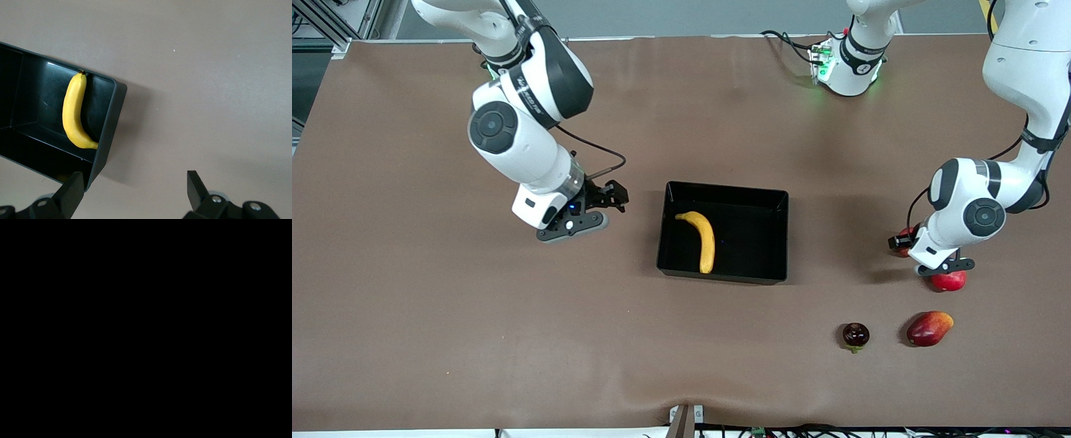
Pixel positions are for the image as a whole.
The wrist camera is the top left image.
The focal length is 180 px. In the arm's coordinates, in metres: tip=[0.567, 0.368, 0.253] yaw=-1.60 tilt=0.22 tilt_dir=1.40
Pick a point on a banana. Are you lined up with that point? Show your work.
Banana: at (75, 114)
Spot straight below the gripper: (165, 126)
Offset right in the picture ≈ -0.207 m
Offset up in the picture ≈ 0.031 m
Picture right, in the arm's axes = (cos(yaw), sin(yaw)) = (cos(-1.60), sin(-1.60)) = (-0.029, -1.000)
Picture up, in the arm's axes = (-sin(yaw), cos(yaw)) = (1.000, -0.029)
Move = offset right × picture right + offset up × picture up = -0.207 × (-0.029, -1.000) + 0.031 × (1.000, -0.029) = (0.037, 0.206) m
Target = tip + move = (0.567, 0.368) + (0.037, 0.206) = (0.604, 0.574) m
Length of the move = √(0.037² + 0.206²) = 0.209 m
Lined up (within 0.02 m)? 0.209 ≥ 0.02, so no
